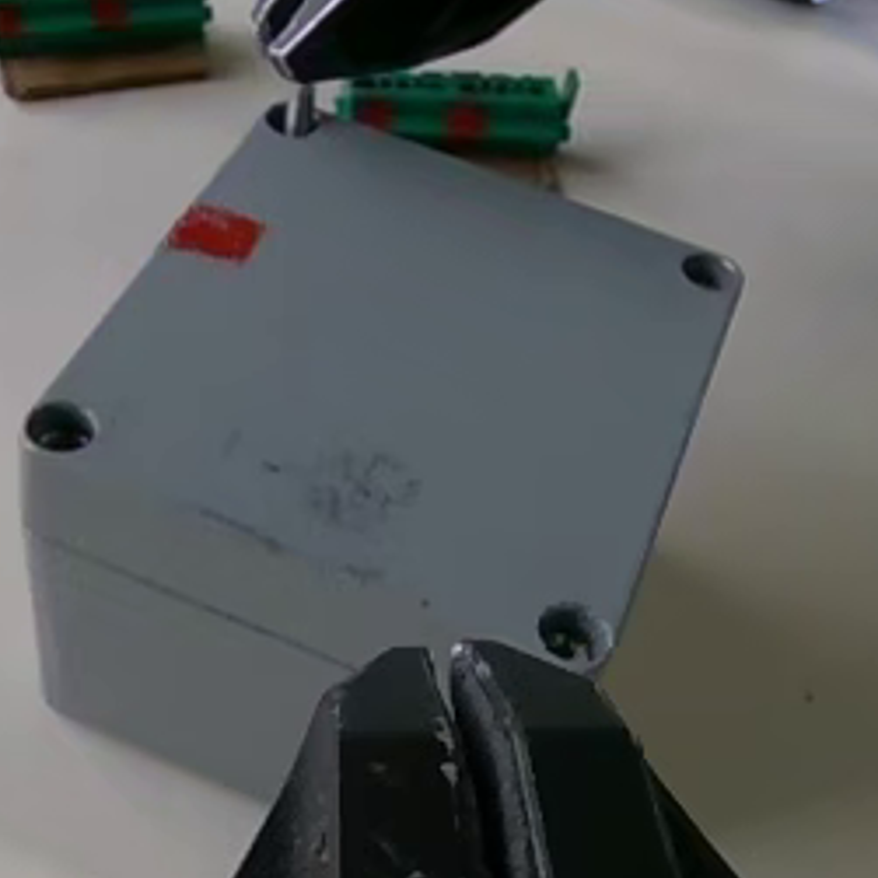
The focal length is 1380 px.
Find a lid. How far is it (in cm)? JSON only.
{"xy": [393, 397], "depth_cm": 16.8}
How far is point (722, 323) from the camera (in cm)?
18.3
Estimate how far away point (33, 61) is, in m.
0.279
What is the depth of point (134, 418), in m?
0.162
